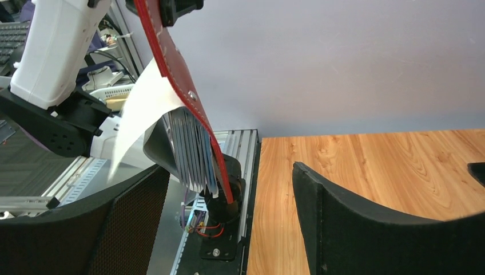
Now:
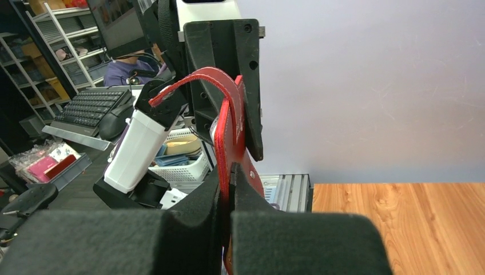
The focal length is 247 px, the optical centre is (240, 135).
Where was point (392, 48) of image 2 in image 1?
out of view
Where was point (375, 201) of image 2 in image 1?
[317, 151]
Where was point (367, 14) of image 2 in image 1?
out of view
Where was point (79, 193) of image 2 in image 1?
[0, 165]
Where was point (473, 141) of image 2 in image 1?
[400, 95]
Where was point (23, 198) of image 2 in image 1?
out of view
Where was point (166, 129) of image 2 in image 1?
moved
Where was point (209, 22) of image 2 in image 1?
out of view
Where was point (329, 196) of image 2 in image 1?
[276, 148]
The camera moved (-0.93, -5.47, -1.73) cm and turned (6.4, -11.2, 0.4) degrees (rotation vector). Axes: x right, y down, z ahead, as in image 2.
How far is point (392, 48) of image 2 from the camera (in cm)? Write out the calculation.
Same point in image 1: out of view, so can't triangulate
Depth by eye ≈ 52.0 cm
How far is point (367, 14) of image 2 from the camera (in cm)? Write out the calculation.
Same point in image 1: out of view, so can't triangulate
Depth by eye ≈ 50.2 cm
